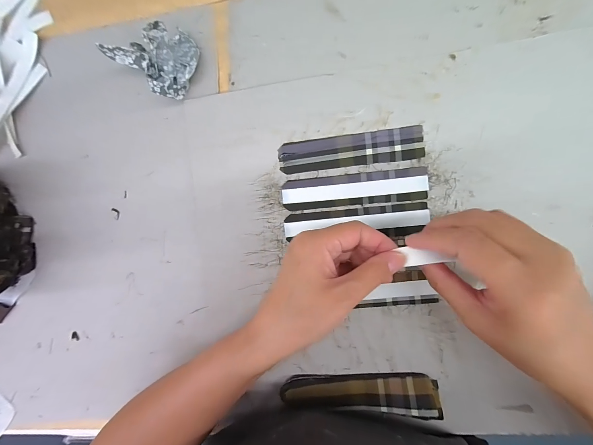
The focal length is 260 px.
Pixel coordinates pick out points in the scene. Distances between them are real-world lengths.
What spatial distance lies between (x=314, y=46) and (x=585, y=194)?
11.53 inches

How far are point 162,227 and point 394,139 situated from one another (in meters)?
0.262

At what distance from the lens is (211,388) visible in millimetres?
187

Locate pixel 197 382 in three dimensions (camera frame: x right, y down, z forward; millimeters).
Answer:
(-75, 121, 193)

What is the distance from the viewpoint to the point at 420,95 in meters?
0.247

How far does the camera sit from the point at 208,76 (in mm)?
273

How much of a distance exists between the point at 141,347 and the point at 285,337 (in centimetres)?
22.9

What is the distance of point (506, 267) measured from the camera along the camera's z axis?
5.53 inches

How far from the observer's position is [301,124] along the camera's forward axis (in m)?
0.262

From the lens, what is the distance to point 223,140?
27.4 cm

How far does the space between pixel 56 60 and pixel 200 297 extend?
31.5 cm

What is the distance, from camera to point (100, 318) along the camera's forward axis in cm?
30.0

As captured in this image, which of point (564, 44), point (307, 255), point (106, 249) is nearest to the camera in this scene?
point (307, 255)

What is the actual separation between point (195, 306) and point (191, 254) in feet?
0.192

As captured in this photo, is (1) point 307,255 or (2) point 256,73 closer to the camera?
(1) point 307,255

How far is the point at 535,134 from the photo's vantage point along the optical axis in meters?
0.238

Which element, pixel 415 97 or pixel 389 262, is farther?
pixel 415 97

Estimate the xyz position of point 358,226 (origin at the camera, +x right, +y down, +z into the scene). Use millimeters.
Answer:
(46, 3, 191)

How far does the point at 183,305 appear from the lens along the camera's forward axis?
0.942 feet

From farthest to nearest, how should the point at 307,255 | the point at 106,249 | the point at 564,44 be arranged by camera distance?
the point at 106,249
the point at 564,44
the point at 307,255

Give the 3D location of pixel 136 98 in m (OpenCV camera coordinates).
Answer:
(-0.175, -0.136, 0.280)

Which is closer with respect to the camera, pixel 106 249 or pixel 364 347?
pixel 364 347

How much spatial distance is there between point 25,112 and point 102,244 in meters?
0.178
